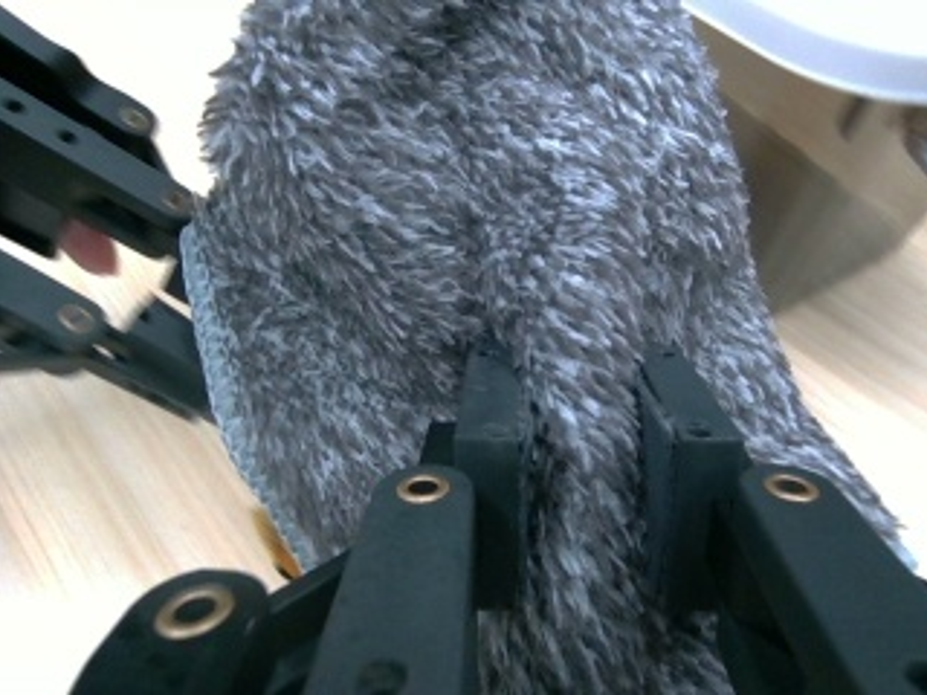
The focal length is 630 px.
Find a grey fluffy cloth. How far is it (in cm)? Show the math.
Position in the image: (470, 149)
Edge pixels: (230, 451), (746, 244)
Size in pixels = sqrt((746 - 230)^2 + (451 - 244)^2) = 556 px
Actual size ≈ 9.4 cm
Depth = focal length * actual size / size in pixels = 630 * 9.4 / 556 = 10.7 cm
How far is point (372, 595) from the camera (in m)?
0.05
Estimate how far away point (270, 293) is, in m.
0.11
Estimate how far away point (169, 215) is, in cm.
14.4
